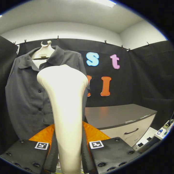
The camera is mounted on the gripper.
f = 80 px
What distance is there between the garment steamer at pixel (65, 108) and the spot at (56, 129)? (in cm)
Approximately 3.7 centimetres
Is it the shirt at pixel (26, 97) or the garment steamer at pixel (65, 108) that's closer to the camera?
The garment steamer
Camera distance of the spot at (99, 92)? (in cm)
Approximately 116.7 centimetres
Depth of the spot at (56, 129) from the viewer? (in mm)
Approximately 87 millimetres
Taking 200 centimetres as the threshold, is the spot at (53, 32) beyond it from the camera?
No
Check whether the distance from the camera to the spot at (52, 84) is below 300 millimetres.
Yes
